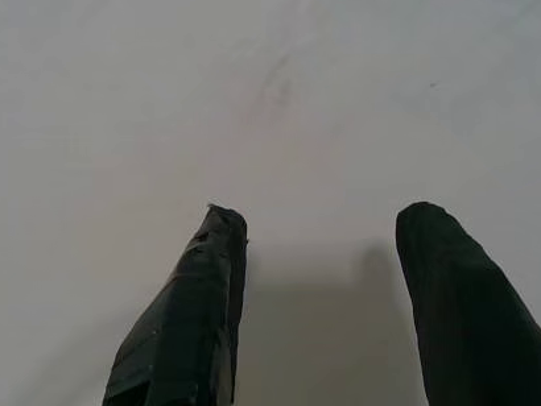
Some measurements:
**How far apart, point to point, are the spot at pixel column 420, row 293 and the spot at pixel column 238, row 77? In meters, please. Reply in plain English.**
The estimated distance from the spot at pixel column 238, row 77 to the spot at pixel column 420, row 293 is 0.107 m.

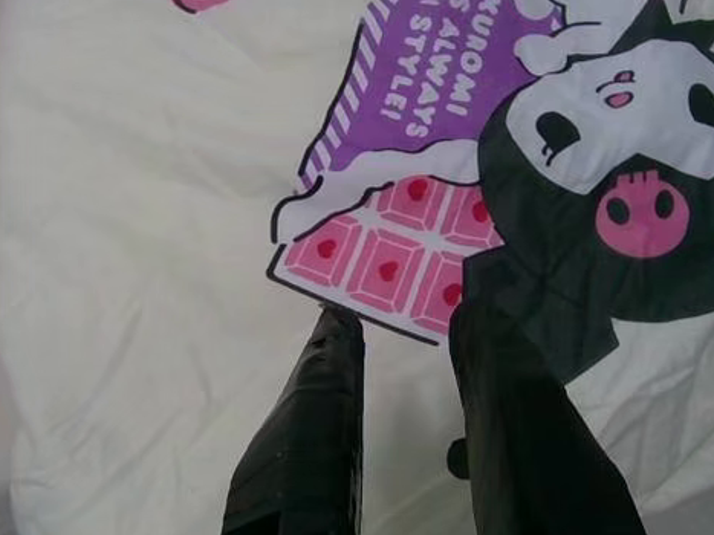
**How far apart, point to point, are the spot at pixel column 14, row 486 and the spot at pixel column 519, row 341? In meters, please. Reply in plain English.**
The estimated distance from the spot at pixel column 519, row 341 to the spot at pixel column 14, row 486 is 0.242 m.

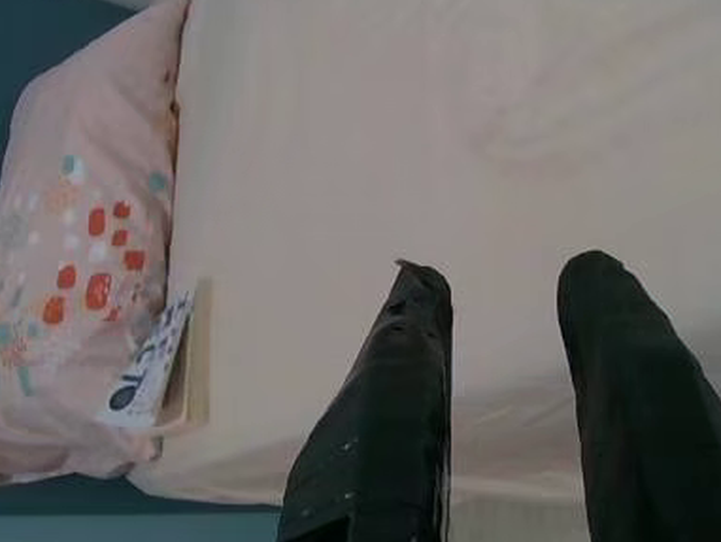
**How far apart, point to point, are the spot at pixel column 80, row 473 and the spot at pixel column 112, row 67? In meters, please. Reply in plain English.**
The estimated distance from the spot at pixel column 112, row 67 to the spot at pixel column 80, row 473 is 0.582 m.

